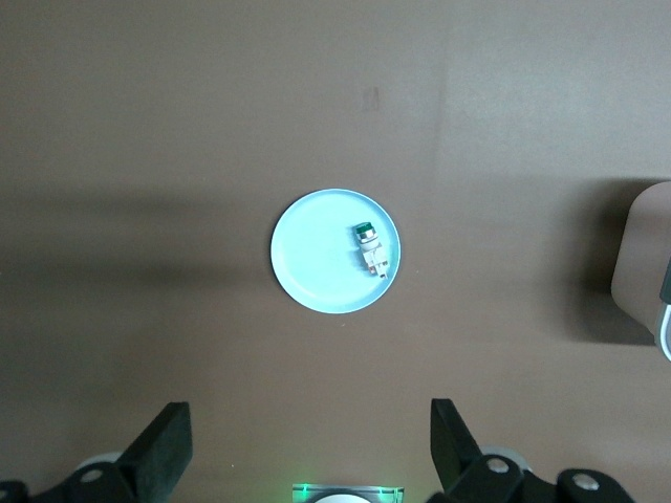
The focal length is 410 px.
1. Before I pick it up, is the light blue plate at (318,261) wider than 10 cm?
yes
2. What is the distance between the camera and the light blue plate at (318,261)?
The light blue plate at (318,261) lies at roughly 0.597 m from the camera.
